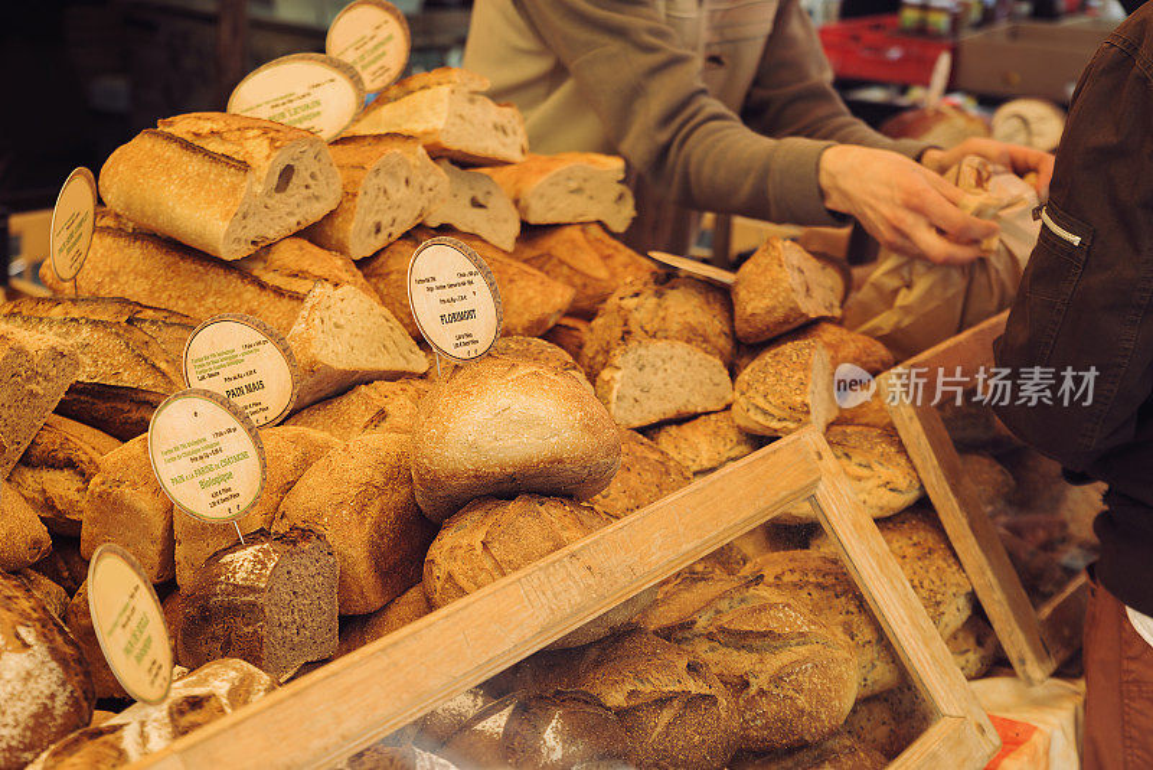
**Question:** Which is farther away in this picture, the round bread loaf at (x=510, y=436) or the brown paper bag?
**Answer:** The brown paper bag

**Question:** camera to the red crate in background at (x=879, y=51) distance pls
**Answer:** Approximately 3.27 m

